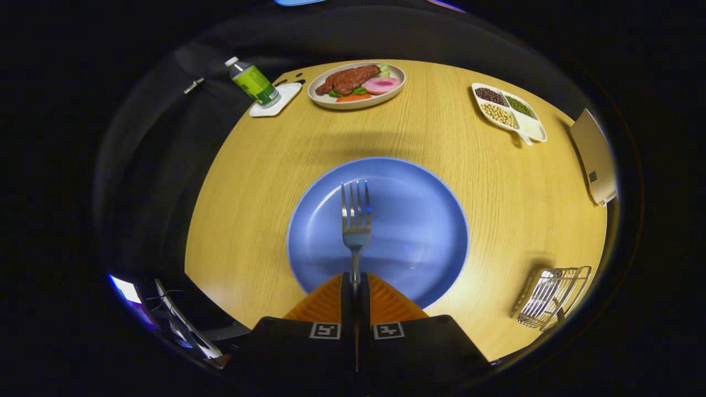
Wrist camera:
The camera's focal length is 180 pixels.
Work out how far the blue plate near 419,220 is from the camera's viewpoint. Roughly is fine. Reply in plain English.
I'd estimate 198 millimeters.
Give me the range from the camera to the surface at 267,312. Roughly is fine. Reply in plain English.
214 millimeters.
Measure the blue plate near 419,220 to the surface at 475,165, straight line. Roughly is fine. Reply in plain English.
Best guess: 124 millimeters.
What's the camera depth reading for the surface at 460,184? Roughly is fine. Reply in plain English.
Looks like 205 millimeters.
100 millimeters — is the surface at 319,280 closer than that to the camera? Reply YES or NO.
NO
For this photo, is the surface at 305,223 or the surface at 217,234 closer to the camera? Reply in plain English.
It's the surface at 305,223.
